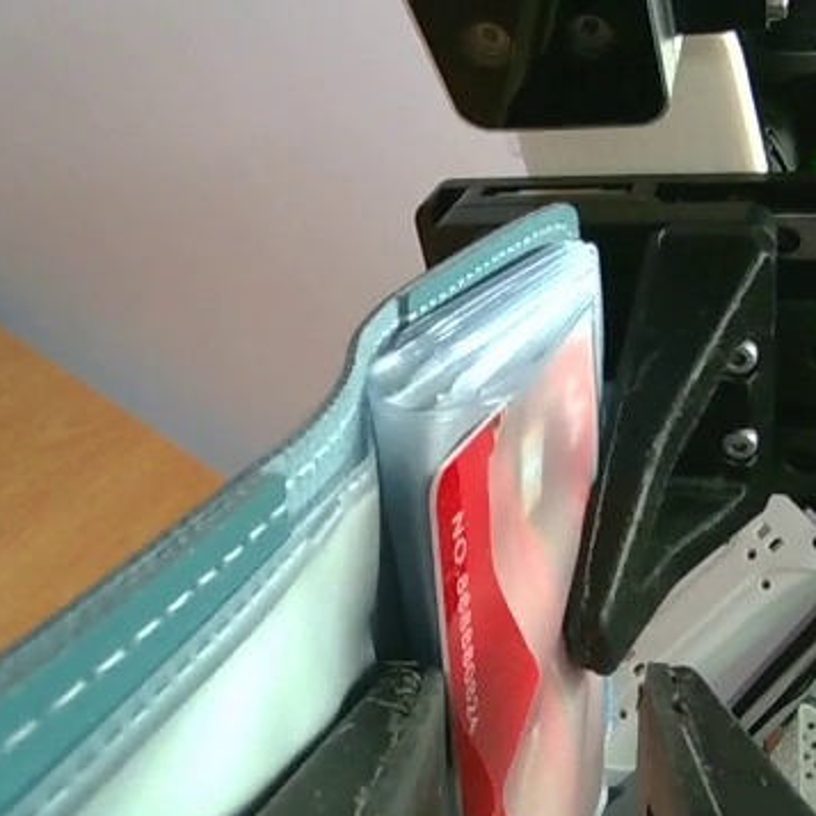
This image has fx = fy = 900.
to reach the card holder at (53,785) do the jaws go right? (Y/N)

N.

